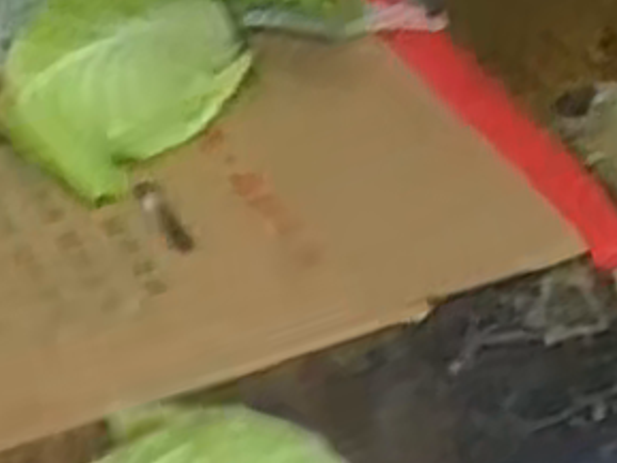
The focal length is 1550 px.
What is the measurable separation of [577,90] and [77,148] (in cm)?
32.8

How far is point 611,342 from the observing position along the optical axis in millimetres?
890

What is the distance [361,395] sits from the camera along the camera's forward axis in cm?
82.3

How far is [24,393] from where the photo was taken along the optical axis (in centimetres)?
78.9

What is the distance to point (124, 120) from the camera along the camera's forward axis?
908 mm

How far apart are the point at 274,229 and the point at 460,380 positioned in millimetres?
138

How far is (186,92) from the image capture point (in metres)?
0.924

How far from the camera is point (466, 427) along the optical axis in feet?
2.699

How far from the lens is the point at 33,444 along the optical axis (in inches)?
30.02

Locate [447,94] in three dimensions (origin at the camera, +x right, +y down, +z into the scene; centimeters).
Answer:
(8.6, -8.6, 100.1)

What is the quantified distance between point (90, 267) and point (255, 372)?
0.356ft

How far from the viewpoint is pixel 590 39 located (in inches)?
79.41

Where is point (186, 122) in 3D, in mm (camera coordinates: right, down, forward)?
(-73, -65, 926)

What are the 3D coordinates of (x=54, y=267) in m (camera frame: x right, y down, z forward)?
(-0.141, 0.020, 0.851)

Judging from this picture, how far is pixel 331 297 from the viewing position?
2.860ft
